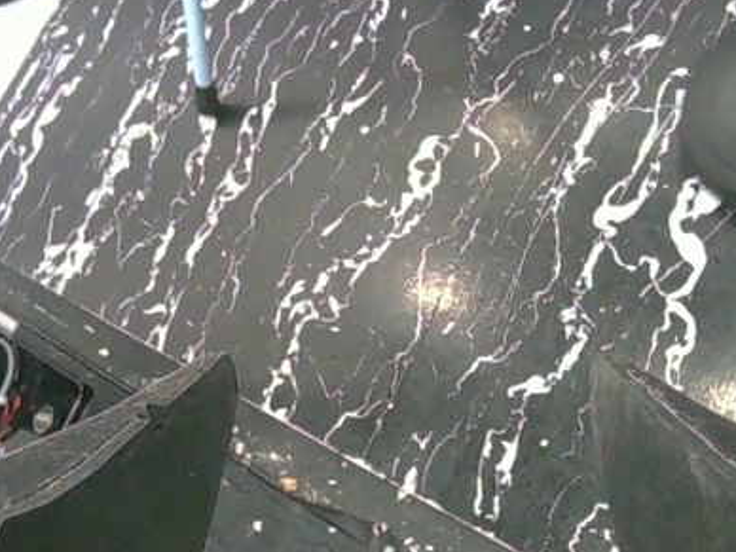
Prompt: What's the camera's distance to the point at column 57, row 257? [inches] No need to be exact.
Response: 25 in

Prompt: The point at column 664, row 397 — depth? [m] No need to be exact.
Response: 0.11 m

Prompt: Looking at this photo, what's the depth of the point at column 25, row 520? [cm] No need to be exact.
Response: 7 cm

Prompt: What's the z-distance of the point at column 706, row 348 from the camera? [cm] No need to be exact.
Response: 34 cm

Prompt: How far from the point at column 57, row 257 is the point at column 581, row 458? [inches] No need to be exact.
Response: 19 in

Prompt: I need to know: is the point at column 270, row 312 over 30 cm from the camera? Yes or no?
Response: yes

